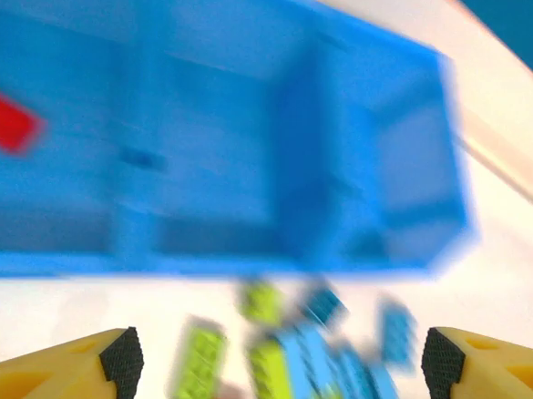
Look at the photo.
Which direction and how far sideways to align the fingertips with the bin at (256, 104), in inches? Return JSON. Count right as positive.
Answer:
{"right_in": -0.9}
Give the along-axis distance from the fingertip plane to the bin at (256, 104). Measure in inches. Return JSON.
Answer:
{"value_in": 13.2}
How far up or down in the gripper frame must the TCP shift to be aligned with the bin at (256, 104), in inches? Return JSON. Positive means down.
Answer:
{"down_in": -0.4}
